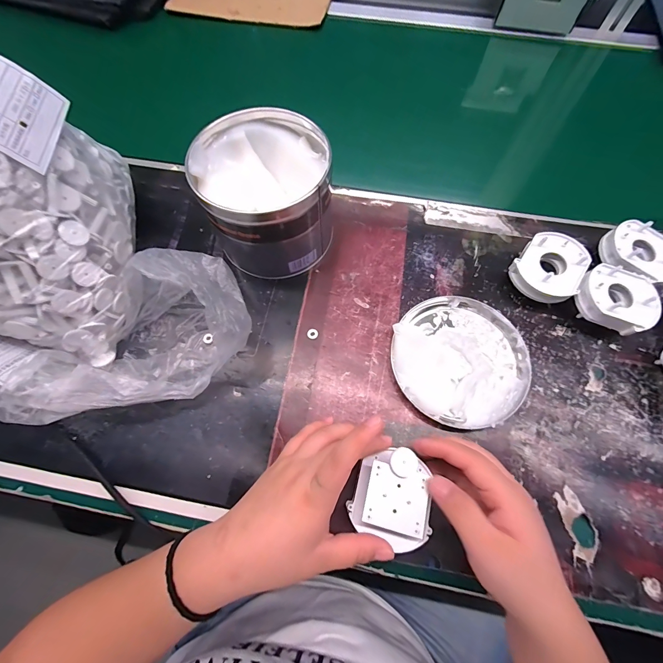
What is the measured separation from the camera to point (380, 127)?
0.77 metres

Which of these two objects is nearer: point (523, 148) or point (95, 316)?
point (95, 316)

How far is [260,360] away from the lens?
0.31m

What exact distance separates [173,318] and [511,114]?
0.84 m

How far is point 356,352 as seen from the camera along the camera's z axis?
316mm

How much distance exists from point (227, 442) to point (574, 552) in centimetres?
30.2

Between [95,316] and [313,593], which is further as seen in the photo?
[313,593]

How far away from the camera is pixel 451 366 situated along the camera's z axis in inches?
12.00

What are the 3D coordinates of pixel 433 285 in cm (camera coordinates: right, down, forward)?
(11.1, -5.1, 34.5)

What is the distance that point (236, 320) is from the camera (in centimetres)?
26.1

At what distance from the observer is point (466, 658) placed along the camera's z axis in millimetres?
361

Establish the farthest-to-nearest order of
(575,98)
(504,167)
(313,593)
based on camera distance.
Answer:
1. (504,167)
2. (575,98)
3. (313,593)

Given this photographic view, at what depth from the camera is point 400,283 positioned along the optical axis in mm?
345

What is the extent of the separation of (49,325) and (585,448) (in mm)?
478

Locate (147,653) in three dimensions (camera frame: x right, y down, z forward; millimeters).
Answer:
(-135, 236, 231)

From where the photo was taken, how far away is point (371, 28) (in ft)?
1.99

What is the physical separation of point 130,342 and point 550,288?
1.389 ft

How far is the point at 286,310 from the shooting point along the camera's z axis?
333mm

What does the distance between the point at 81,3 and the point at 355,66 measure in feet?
1.57

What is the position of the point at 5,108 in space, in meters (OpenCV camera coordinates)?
(-0.227, -0.156, 0.219)

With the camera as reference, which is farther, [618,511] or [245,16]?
[245,16]

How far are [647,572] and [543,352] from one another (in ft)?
0.61

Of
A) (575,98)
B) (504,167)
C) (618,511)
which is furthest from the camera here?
(504,167)
